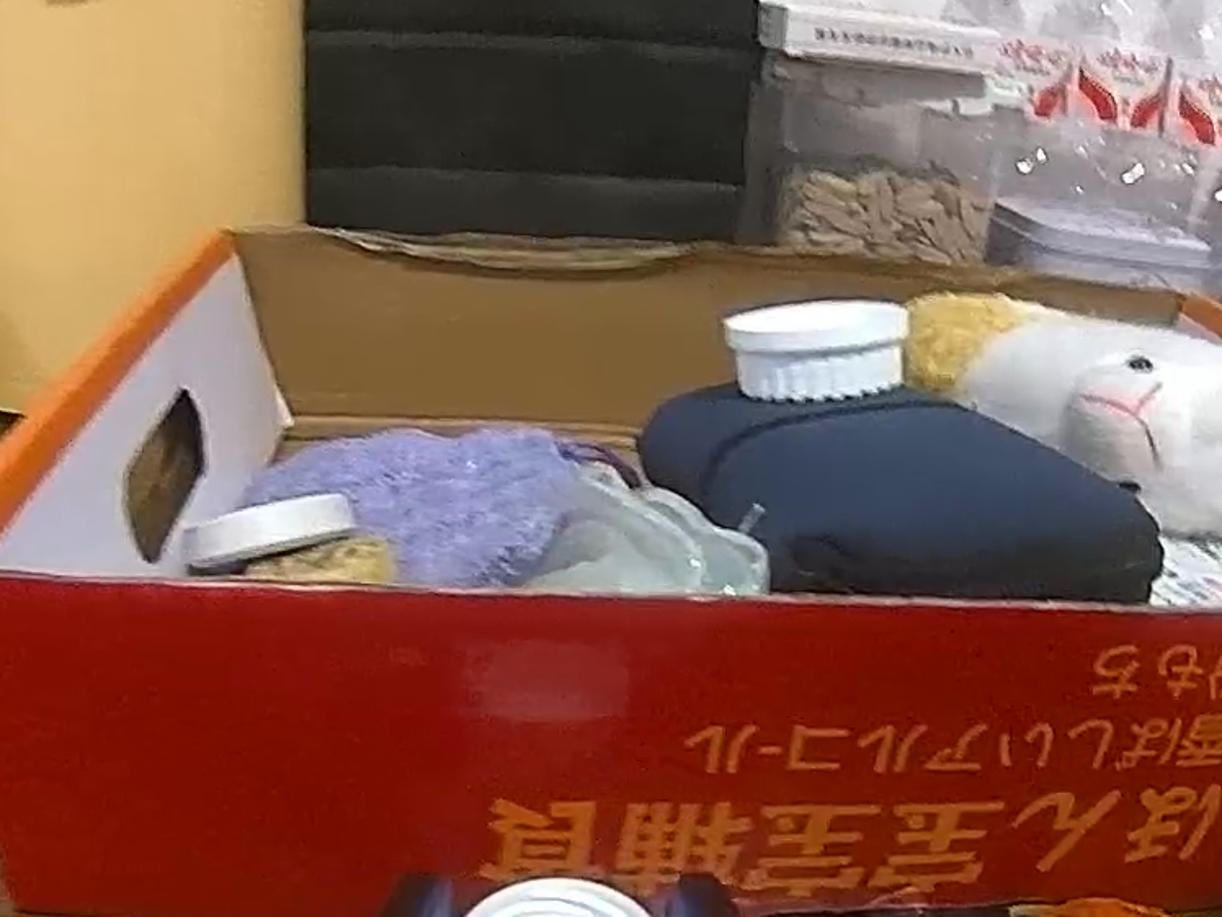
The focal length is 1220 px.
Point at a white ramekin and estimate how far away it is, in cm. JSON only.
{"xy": [817, 350], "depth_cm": 25.7}
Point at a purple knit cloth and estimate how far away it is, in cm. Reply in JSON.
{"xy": [441, 500], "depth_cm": 29.8}
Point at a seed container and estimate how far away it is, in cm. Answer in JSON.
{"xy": [874, 182], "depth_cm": 51.3}
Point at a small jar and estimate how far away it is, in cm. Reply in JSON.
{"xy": [281, 541], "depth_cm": 26.9}
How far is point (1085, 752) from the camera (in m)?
0.19
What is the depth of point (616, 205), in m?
0.52
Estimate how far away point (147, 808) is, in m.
0.19
